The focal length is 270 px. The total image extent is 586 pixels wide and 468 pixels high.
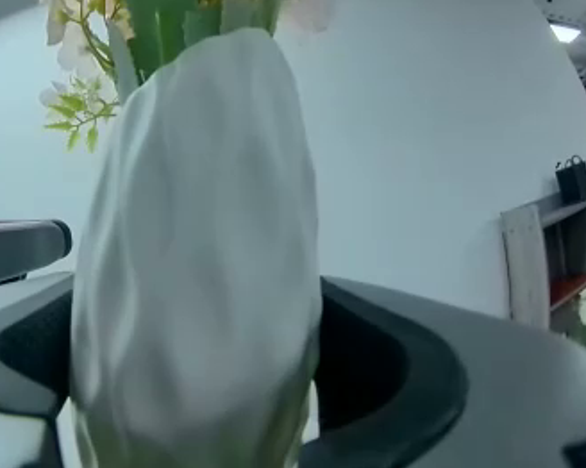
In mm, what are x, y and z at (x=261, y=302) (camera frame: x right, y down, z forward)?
(-9, 20, 82)

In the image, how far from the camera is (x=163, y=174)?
0.065m

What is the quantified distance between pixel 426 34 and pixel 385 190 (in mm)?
575

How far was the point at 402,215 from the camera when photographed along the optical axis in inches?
28.79

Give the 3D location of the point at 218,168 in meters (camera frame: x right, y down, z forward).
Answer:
(-0.020, -0.018, 0.071)

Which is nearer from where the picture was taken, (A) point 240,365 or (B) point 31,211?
(A) point 240,365

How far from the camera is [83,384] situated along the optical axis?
0.222ft

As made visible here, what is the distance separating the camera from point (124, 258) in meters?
0.064

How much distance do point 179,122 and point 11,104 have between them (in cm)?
111.0

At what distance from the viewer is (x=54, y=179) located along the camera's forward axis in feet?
1.881

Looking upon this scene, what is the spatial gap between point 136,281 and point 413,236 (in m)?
0.757

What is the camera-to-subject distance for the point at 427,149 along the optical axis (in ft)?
2.449

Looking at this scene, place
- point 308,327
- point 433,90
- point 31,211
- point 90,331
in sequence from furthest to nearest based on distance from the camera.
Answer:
point 433,90, point 31,211, point 308,327, point 90,331

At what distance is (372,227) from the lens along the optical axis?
719 mm

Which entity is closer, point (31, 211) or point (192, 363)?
point (192, 363)

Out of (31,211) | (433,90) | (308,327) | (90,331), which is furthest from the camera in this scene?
(433,90)

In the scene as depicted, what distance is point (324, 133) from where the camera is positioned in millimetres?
703

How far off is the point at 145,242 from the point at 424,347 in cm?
7.7

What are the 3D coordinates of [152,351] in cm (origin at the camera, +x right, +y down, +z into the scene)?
(-3.4, 3.3, 6.6)

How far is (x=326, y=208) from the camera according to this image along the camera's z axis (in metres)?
0.701

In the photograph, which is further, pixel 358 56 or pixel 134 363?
pixel 358 56

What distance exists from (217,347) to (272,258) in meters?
0.030

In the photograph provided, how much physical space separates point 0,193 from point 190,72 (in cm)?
102.0
